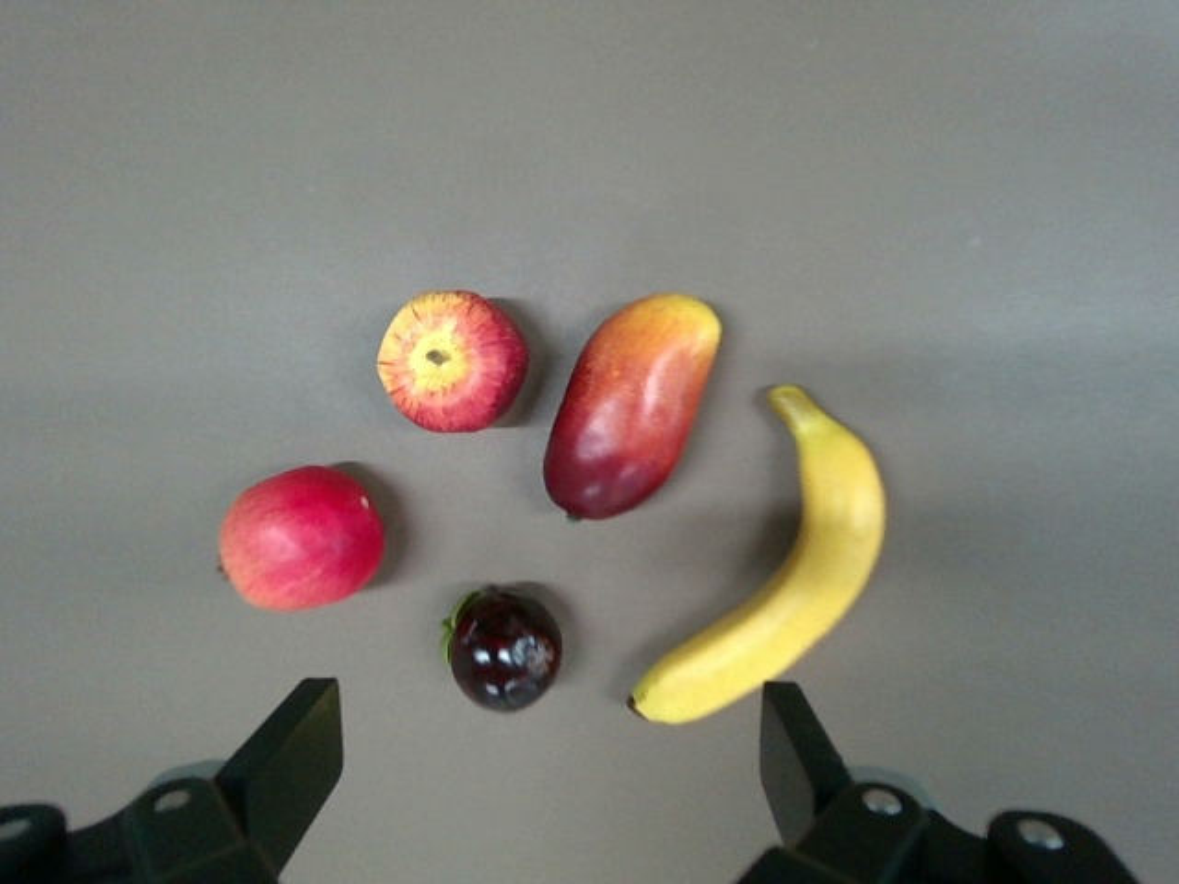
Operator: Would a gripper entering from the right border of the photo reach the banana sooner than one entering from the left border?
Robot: yes
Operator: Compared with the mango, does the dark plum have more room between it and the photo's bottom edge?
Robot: no
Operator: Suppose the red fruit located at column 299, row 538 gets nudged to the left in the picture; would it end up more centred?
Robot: no
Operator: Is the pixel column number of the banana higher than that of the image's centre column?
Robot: yes
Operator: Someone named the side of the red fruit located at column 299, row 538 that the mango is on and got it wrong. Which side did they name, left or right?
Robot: left
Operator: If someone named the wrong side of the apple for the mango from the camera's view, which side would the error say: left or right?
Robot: left
